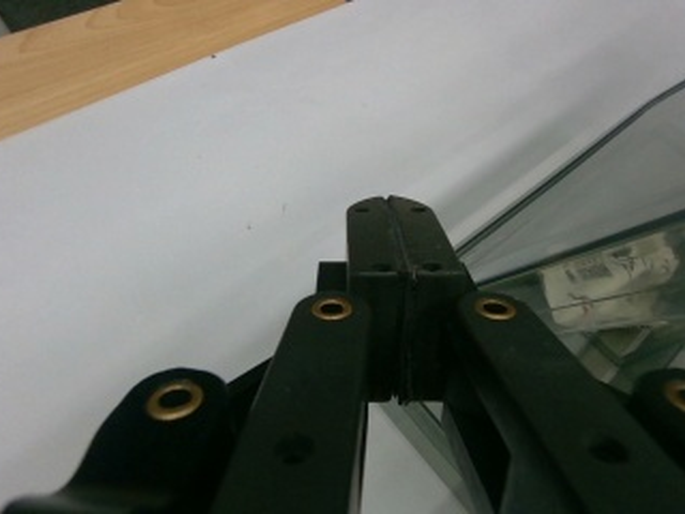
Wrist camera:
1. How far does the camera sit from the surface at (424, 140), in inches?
10
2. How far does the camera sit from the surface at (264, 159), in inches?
9
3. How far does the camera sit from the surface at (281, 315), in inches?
8
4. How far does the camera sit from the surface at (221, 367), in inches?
7
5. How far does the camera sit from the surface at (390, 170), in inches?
10
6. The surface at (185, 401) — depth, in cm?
6
